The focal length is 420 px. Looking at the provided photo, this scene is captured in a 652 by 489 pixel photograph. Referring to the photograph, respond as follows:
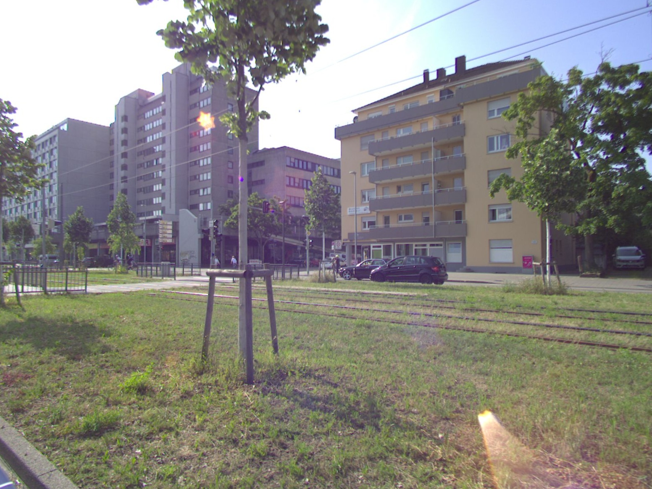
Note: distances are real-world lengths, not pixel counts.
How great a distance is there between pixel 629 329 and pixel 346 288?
425 inches

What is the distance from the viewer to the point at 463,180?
123ft

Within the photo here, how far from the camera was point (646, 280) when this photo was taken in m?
26.4

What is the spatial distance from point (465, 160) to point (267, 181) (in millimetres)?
48125

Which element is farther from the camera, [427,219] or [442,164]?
[427,219]

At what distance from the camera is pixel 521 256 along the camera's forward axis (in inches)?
1307

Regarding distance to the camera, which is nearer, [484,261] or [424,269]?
[424,269]

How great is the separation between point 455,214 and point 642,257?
13.7 metres

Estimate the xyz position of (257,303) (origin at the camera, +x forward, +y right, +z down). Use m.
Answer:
(12.69, -2.09, 1.75)

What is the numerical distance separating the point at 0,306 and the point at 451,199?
32.8 metres

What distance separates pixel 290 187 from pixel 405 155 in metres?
38.7

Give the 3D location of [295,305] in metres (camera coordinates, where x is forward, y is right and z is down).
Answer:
(11.96, -0.88, 1.68)

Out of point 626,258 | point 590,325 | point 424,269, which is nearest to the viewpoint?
point 590,325

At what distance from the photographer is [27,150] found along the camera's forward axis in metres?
10.8

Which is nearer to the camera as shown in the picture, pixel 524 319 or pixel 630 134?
pixel 524 319

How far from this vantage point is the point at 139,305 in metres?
12.0

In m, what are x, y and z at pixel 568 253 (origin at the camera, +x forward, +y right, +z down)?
(40.28, 22.42, 0.83)

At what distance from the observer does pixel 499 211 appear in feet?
113

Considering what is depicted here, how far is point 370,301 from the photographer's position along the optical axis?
12.6m

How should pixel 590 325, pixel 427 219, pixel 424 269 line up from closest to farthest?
1. pixel 590 325
2. pixel 424 269
3. pixel 427 219

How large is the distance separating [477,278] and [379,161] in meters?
17.3

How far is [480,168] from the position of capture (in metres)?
35.1

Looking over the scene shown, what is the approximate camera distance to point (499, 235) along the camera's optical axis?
3421 cm
